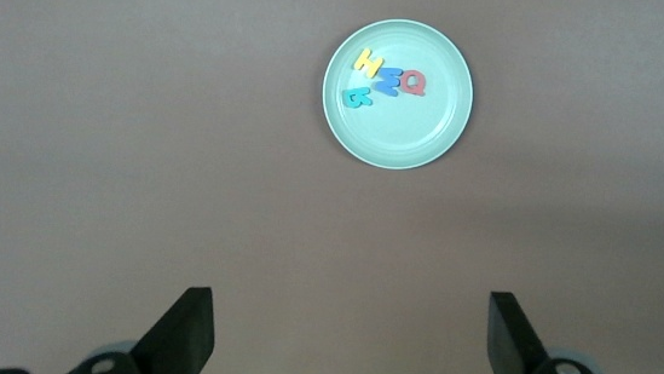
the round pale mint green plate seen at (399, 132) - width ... 19.9 centimeters
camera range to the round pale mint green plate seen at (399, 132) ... 65.3 centimeters
